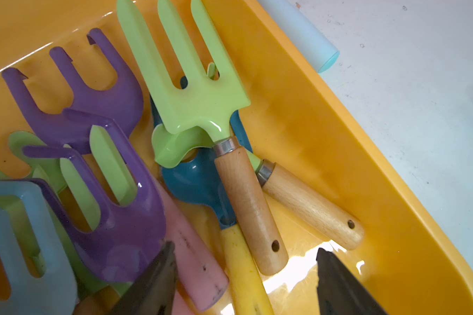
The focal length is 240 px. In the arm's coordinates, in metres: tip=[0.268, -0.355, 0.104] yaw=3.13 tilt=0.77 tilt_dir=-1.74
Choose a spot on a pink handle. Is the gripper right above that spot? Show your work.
Pink handle: pixel (204, 280)
Spot straight below the gripper: (229, 243)
Gap right in the image ≈ -0.015 m
Gap up in the image ≈ -0.019 m
Image right, in the arm's axes = (cos(yaw), sin(yaw)) = (cos(3.13), sin(3.13)) = (-1.000, 0.012)
Image up, in the arm's axes = (-sin(yaw), cos(yaw)) = (-0.012, -1.000)
Move = gap right × image right + gap up × image up = -0.015 × (-1.000, 0.012) + (-0.019) × (-0.012, -1.000) = (0.015, 0.019) m
New position = tip + move = (0.268, -0.355) + (0.015, 0.019) = (0.283, -0.336) m
Distance to move = √(0.015² + 0.019²) = 0.024 m
Lined up (within 0.02 m)? 0.024 ≥ 0.02, so no
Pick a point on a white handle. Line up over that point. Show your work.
White handle: pixel (318, 51)
Spot straight below the gripper: (229, 243)
Gap right in the image ≈ 0.087 m
Gap up in the image ≈ 0.157 m
Image right, in the arm's axes = (cos(yaw), sin(yaw)) = (cos(3.13), sin(3.13)) = (-1.000, 0.012)
Image up, in the arm's axes = (-sin(yaw), cos(yaw)) = (-0.012, -1.000)
Move = gap right × image right + gap up × image up = 0.087 × (-1.000, 0.012) + 0.157 × (-0.012, -1.000) = (-0.089, -0.156) m
New position = tip + move = (0.268, -0.355) + (-0.089, -0.156) = (0.179, -0.511) m
Distance to move = √((-0.089)² + (-0.156)²) = 0.180 m
Already lined up (within 0.02 m)? 0.180 ≥ 0.02, so no
